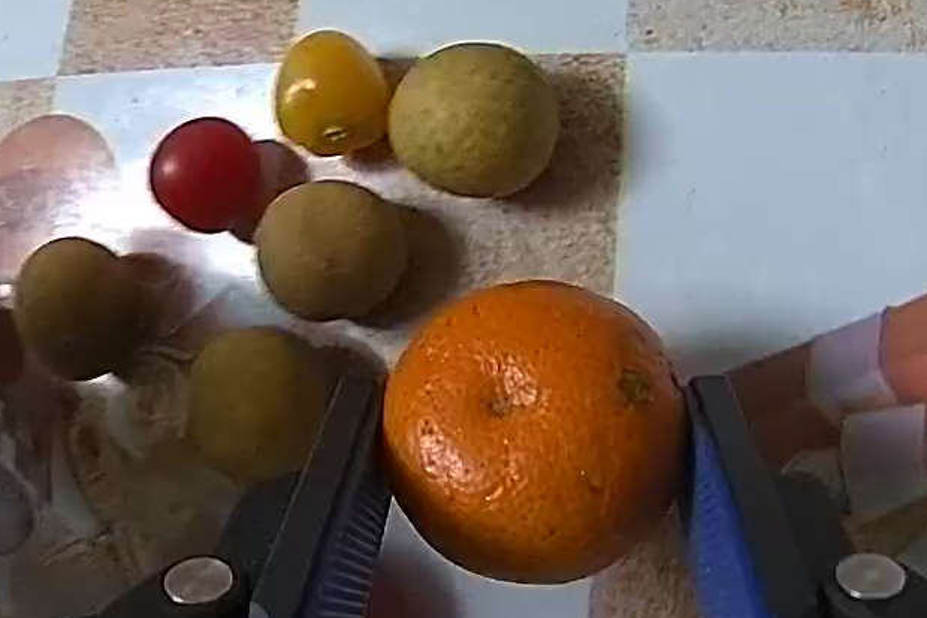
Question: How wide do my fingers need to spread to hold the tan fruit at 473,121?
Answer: 2.7 cm

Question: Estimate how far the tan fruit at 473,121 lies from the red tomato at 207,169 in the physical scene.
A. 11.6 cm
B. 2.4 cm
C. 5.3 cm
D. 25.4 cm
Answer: C. 5.3 cm

